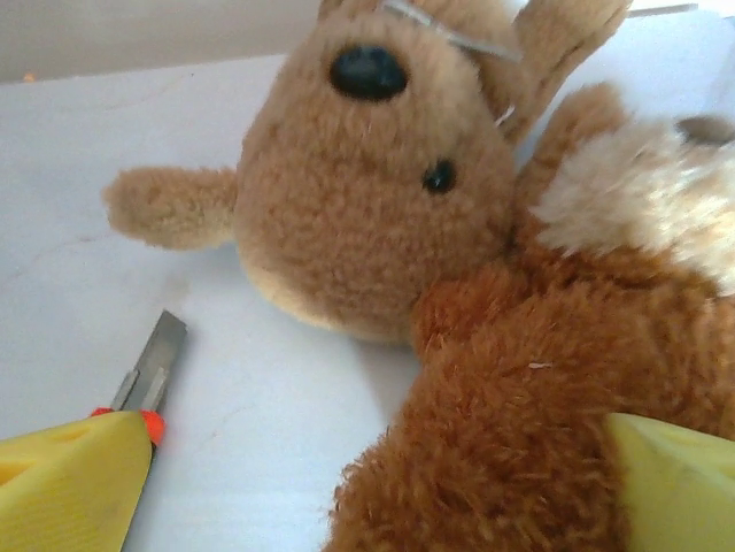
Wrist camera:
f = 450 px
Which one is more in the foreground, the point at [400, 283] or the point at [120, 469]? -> the point at [120, 469]
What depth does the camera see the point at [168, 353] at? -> 19.7cm
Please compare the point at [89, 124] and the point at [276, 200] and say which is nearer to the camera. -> the point at [276, 200]
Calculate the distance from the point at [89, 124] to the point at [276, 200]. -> 29.9cm
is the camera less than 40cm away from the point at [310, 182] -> yes
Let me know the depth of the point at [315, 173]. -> 14.7cm
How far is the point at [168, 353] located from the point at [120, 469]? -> 11.7cm
